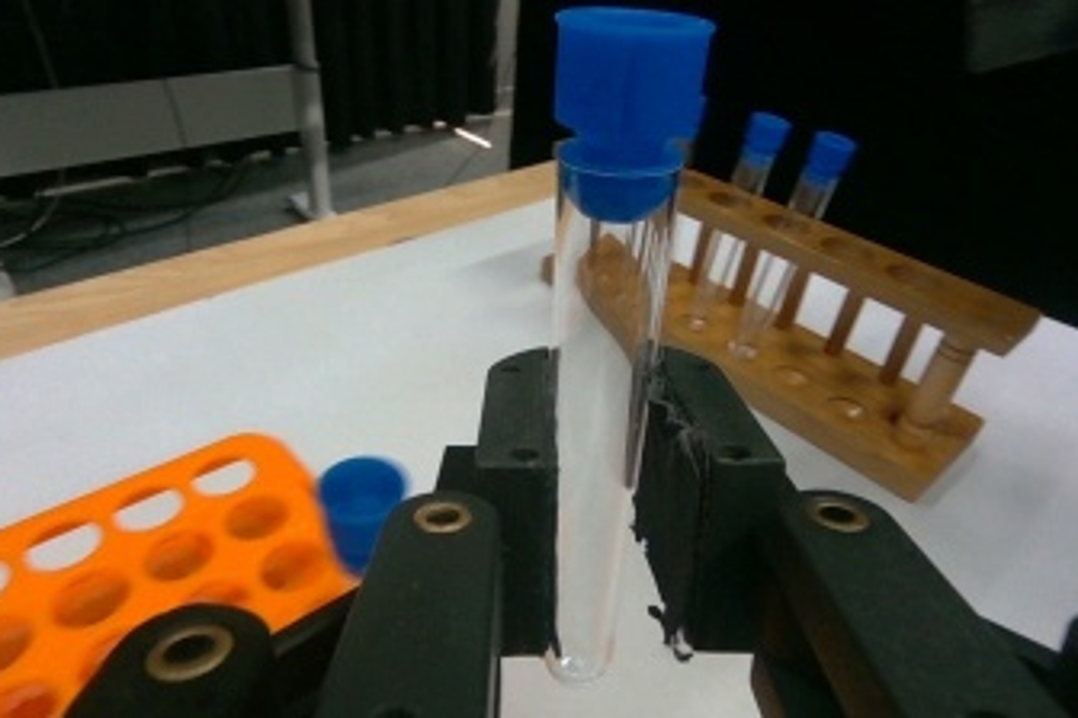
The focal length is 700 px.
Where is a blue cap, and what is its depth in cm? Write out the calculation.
Location: (364, 482)
Edge pixels: (334, 539), (377, 460)
Size in the image = sqrt((377 - 334)^2 + (539 - 460)^2) = 90 px
Actual size: about 1.6 cm
Depth = focal length * actual size / size in the image = 700 * 1.6 / 90 = 12.4 cm
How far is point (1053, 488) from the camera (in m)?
0.315
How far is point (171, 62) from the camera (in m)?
1.792
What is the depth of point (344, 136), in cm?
229.8
